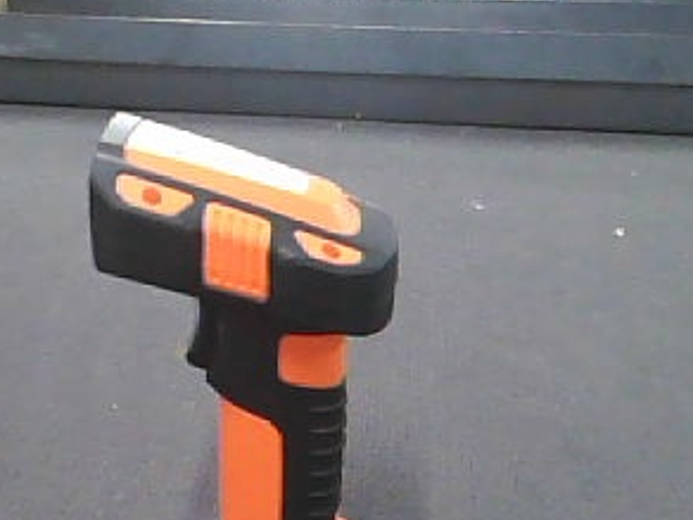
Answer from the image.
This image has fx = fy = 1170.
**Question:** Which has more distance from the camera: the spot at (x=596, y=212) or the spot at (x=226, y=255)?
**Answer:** Of the spot at (x=226, y=255) and the spot at (x=596, y=212), the more distant from the viewpoint is the spot at (x=596, y=212).

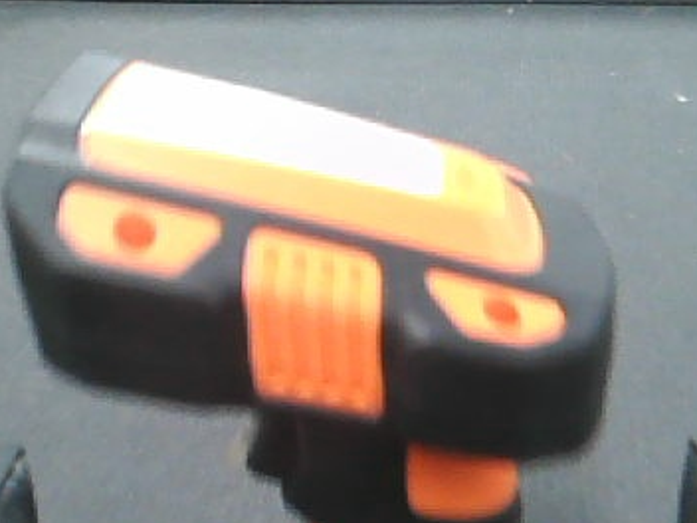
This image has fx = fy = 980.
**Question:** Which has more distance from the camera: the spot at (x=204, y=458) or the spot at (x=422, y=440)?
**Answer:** Of the spot at (x=422, y=440) and the spot at (x=204, y=458), the more distant from the viewpoint is the spot at (x=204, y=458).

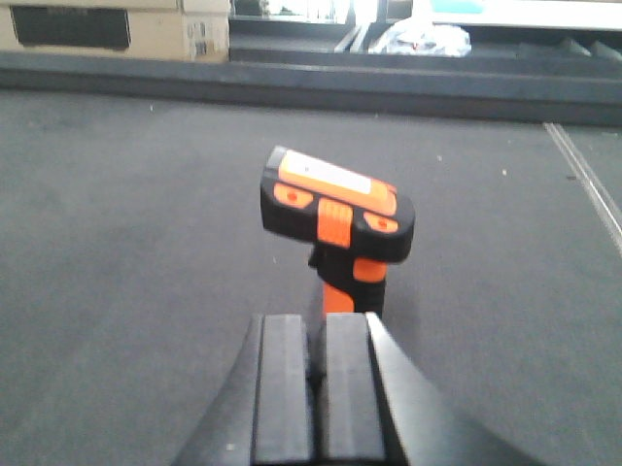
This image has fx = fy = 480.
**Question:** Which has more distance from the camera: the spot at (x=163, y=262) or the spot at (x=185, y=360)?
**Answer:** Of the spot at (x=185, y=360) and the spot at (x=163, y=262), the more distant from the viewpoint is the spot at (x=163, y=262).

